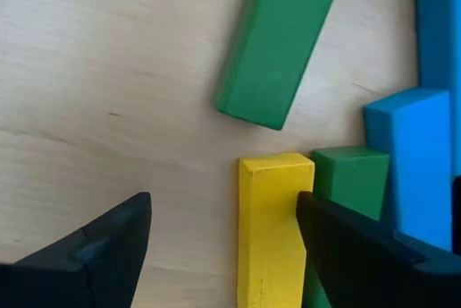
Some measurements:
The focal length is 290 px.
If the yellow bar at column 272, row 230 drifted to the left in the image and the green block at column 359, row 182 didn't move, would the two get closer horizontally?
no
Which way should the camera pan to bring the green block at column 359, row 182 to the centre of the view, right or left?
right
